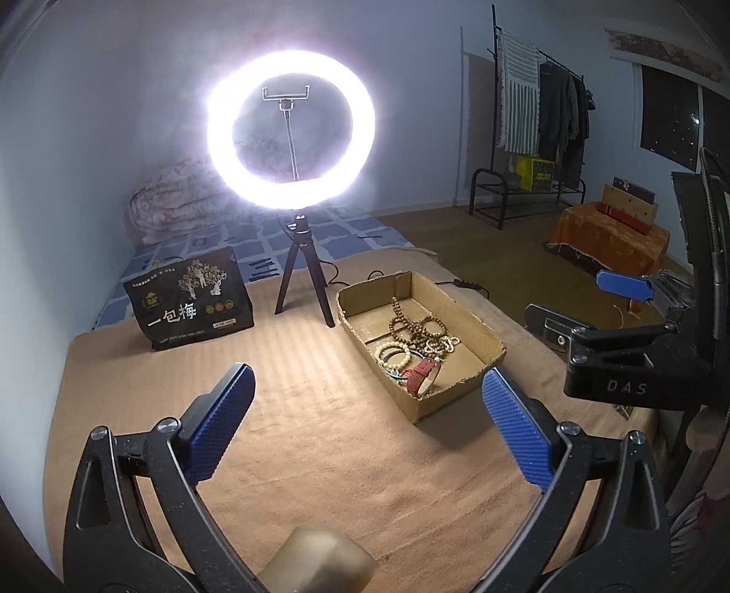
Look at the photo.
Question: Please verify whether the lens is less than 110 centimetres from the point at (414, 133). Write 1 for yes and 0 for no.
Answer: 0

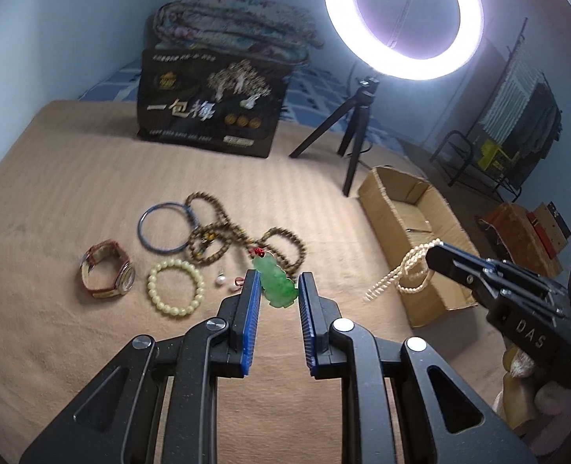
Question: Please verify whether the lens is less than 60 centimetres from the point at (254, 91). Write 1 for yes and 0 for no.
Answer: 1

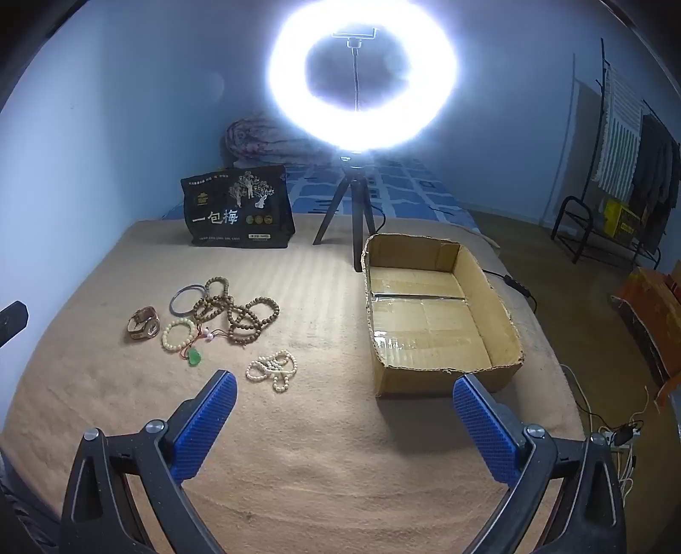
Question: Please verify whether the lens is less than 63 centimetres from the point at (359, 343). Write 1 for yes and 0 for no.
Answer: 1

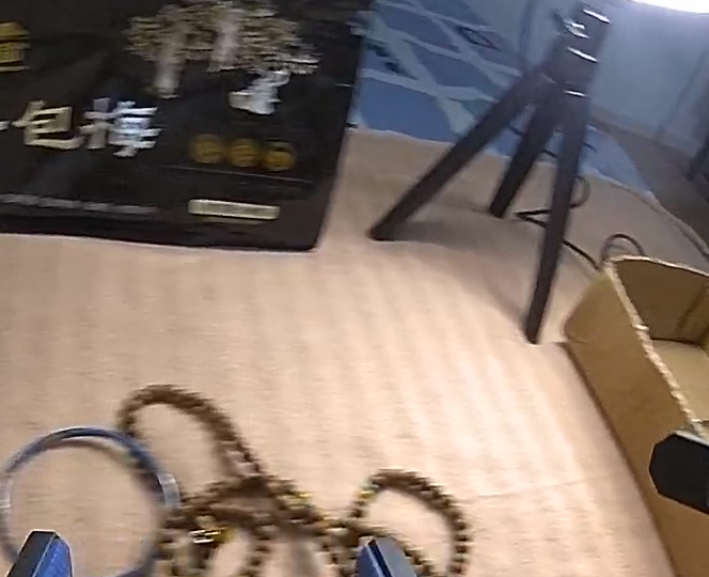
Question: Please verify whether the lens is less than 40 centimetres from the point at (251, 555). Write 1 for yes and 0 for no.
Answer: 1

